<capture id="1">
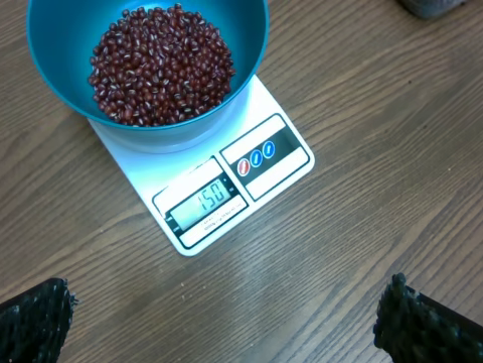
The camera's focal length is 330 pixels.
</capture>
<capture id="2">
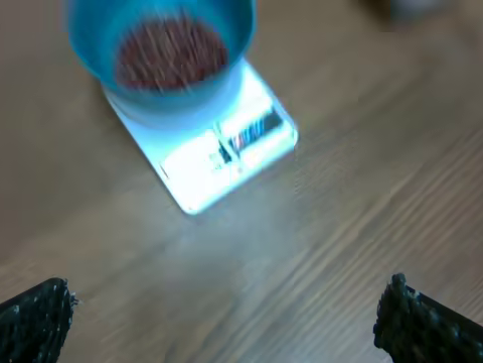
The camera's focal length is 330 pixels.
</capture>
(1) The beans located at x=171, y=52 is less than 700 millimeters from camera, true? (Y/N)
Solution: Y
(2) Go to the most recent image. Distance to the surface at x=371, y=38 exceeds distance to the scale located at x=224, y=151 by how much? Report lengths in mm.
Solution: It's 72 millimeters farther away.
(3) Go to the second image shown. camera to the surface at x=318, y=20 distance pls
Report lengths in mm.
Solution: That's 418 millimeters.
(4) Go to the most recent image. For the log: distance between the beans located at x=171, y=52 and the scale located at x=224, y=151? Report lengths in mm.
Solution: My estimate is 113 millimeters.
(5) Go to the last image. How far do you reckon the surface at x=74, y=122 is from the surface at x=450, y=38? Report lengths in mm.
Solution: It's about 478 millimeters.
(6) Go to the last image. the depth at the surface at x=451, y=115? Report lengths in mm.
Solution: I'd estimate 402 millimeters.
